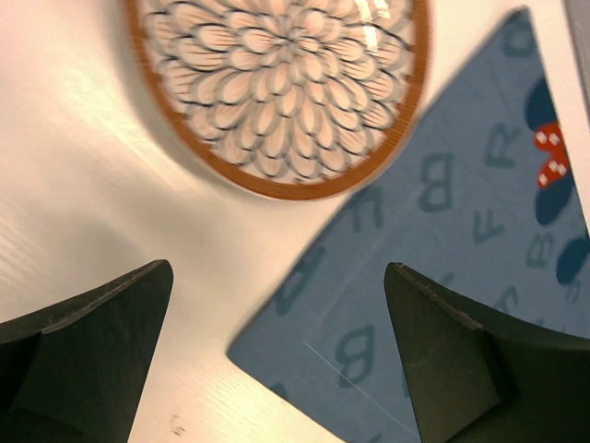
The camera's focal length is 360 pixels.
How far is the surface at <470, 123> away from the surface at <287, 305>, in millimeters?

247 mm

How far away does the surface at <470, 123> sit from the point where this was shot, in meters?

0.344 m

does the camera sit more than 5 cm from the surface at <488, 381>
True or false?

true

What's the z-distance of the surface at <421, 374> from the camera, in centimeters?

10.8 cm

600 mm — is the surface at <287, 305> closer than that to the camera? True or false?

true

